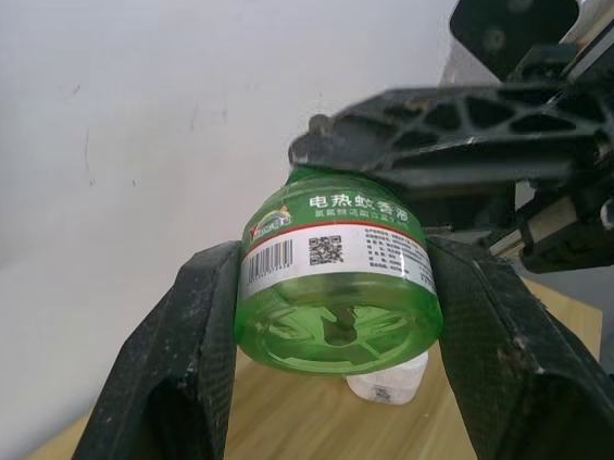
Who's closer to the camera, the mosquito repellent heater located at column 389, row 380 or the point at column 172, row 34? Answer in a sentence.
Between the mosquito repellent heater located at column 389, row 380 and the point at column 172, row 34, the one more in the foreground is the point at column 172, row 34.

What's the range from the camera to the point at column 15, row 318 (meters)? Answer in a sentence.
The point at column 15, row 318 appears at a camera distance of 0.247 m.

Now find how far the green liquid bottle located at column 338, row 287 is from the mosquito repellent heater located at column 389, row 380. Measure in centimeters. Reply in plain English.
Straight-line distance, the mosquito repellent heater located at column 389, row 380 to the green liquid bottle located at column 338, row 287: 28.0 cm.

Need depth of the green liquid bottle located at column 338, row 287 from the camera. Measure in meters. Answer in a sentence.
The green liquid bottle located at column 338, row 287 sits 0.074 m from the camera.

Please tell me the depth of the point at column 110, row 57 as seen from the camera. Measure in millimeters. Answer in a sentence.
Along the camera's viewing axis, the point at column 110, row 57 is 230 mm out.

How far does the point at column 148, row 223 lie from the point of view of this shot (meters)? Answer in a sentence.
The point at column 148, row 223 has a depth from the camera of 0.299 m.

